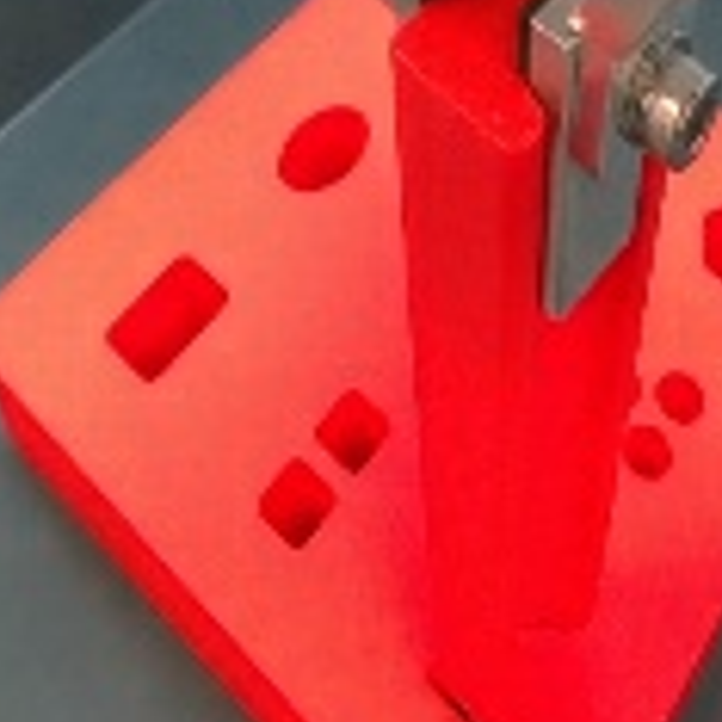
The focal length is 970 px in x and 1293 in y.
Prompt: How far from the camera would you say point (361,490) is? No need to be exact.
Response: 28 cm.

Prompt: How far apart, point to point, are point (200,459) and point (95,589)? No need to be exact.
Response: 7 cm.

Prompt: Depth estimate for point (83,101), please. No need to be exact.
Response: 44 cm.

